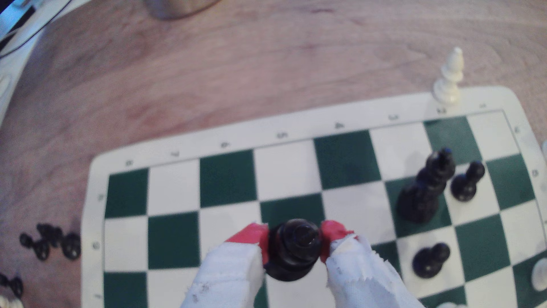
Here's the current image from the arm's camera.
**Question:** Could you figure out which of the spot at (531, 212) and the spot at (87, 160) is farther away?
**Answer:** The spot at (87, 160).

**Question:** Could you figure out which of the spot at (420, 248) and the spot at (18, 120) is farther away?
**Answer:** The spot at (18, 120).

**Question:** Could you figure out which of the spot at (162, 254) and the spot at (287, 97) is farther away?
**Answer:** The spot at (287, 97).

